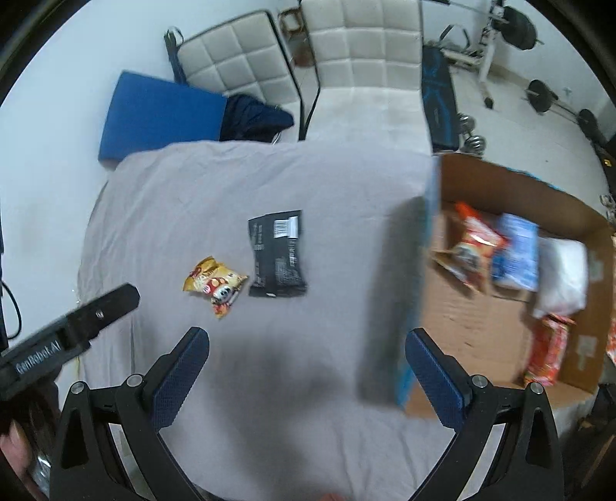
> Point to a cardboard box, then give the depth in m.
501,308, 0.246 m
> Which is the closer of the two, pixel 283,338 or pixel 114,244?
pixel 283,338
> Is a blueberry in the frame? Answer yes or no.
No.
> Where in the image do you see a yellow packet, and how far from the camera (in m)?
214,284, 0.316 m
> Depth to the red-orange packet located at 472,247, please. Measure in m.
0.223
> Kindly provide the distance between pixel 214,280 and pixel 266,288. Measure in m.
0.075
